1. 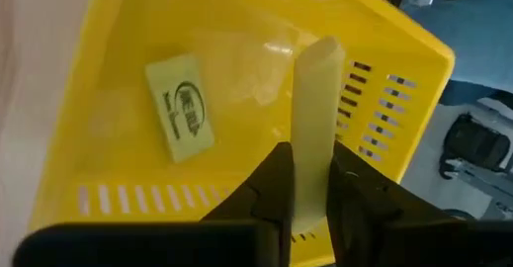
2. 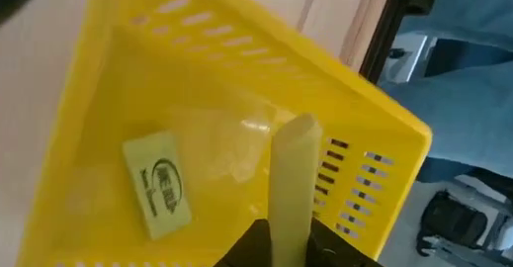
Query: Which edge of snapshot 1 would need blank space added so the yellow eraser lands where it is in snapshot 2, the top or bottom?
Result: Top
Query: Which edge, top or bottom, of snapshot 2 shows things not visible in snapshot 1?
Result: Top
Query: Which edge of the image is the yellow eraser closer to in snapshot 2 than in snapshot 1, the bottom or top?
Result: Bottom
